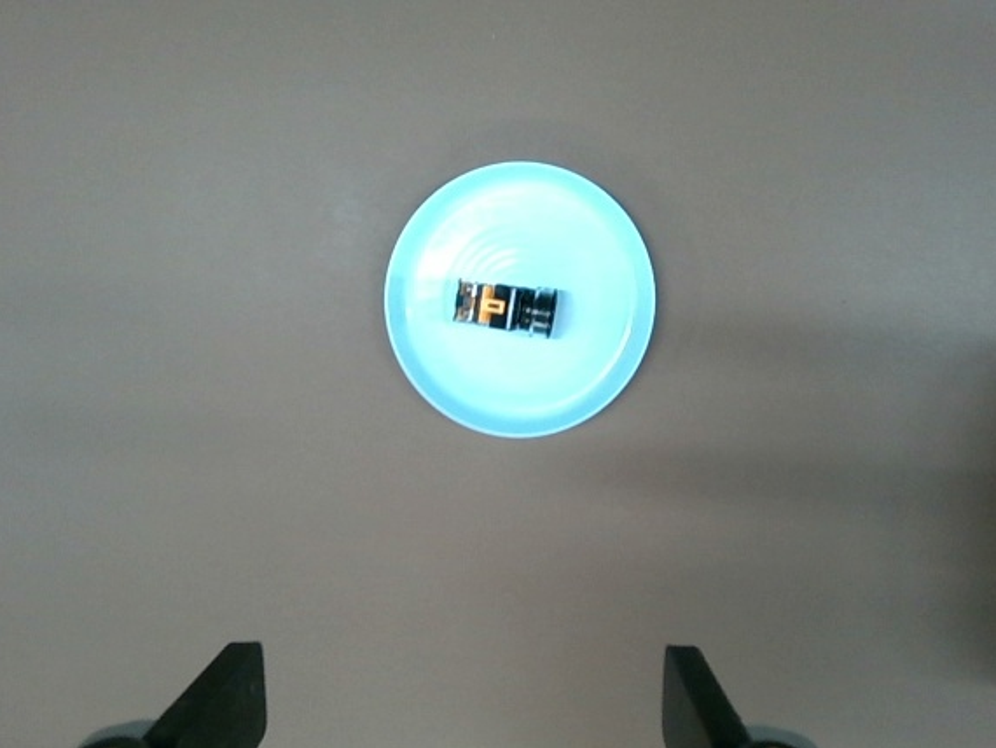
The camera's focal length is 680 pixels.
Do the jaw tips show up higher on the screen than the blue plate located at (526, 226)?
No.
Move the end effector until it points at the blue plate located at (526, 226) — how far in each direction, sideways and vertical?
Before approaching the blue plate, the arm must first move 23 millimetres right and 172 millimetres up.
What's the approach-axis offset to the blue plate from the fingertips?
For the fingertips to be even with the blue plate, the arm must advance 311 millimetres.
